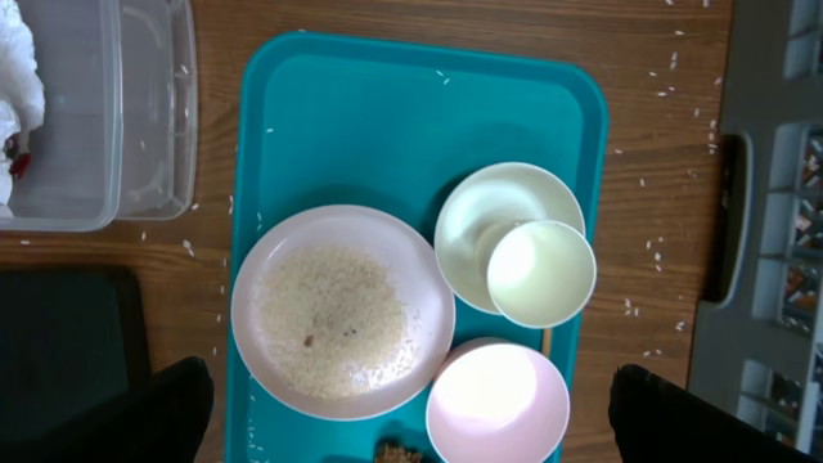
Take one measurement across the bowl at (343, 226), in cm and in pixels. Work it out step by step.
Actual size ≈ 18.7 cm
Edges: (296, 214), (386, 412)
Apparent size = √((386 − 296)² + (412 − 214)²) = 217 px
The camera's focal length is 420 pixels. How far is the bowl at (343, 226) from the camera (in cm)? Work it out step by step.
Depth = focal length × actual size ÷ apparent size = 420 × 18.7 ÷ 217 = 36.2 cm
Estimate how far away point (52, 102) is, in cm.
33.1
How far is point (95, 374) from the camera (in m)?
0.34
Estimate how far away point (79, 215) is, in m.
0.34
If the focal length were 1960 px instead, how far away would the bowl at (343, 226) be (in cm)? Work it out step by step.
Depth = focal length × actual size ÷ apparent size = 1960 × 18.7 ÷ 217 = 168.9 cm
